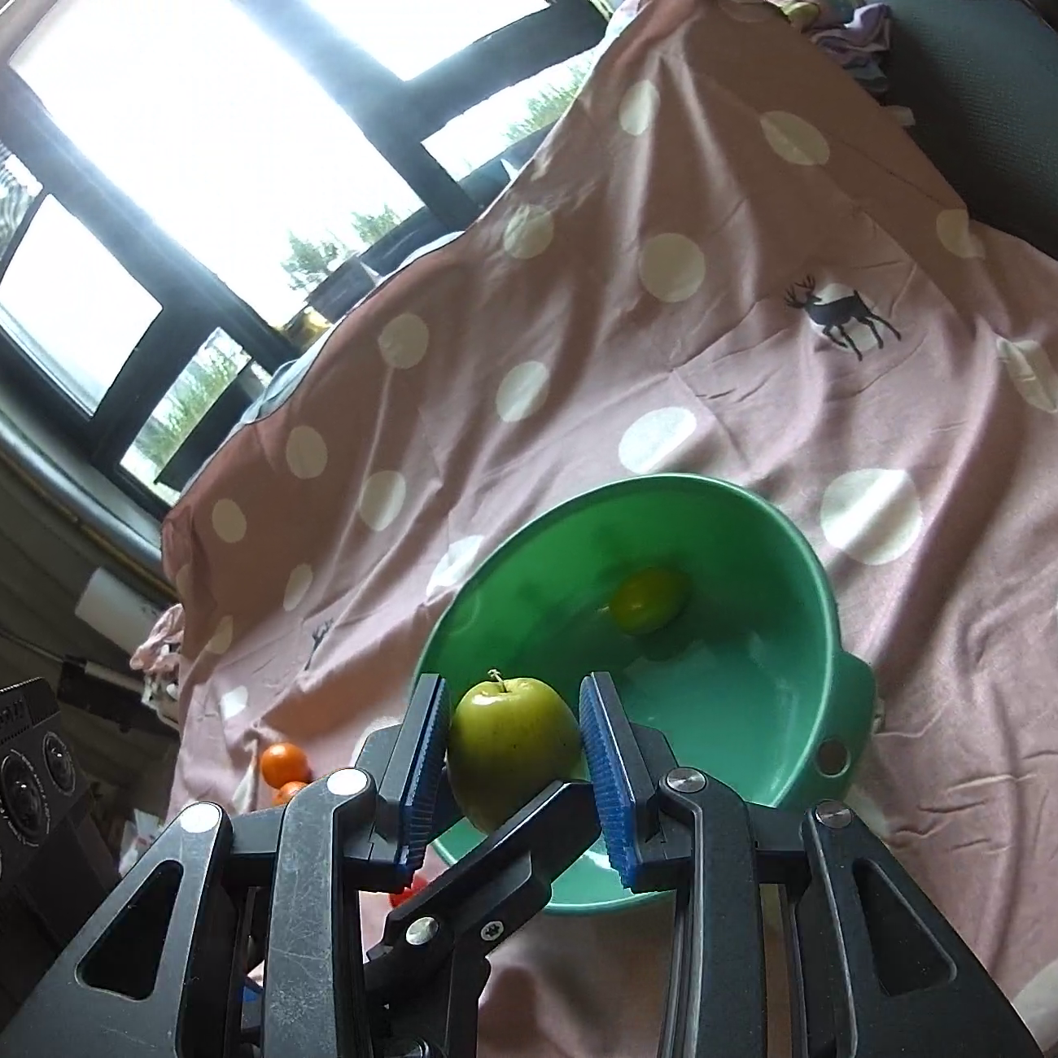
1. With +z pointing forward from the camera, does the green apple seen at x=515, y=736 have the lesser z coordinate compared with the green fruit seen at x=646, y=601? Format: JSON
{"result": "yes"}
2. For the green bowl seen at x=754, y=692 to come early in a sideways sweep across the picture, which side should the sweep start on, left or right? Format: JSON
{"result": "right"}
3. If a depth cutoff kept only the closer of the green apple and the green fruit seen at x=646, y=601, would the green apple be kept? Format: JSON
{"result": "yes"}
